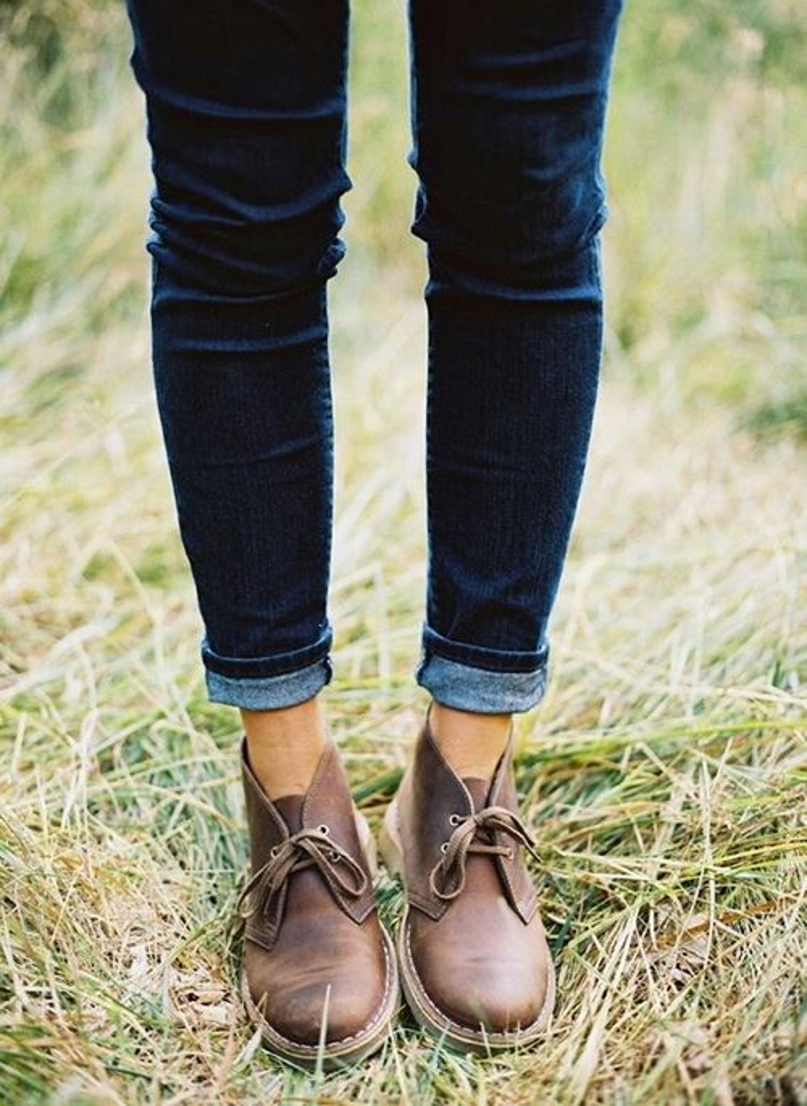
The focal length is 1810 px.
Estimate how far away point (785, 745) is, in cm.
139.3
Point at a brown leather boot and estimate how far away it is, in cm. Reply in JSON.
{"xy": [468, 904], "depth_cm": 124.0}
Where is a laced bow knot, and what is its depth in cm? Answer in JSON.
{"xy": [299, 861], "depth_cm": 124.5}
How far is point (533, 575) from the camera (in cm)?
122.4
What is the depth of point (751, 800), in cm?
132.5
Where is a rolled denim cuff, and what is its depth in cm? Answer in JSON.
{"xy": [481, 675], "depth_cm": 124.5}
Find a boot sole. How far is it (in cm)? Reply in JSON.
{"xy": [422, 995], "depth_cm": 122.7}
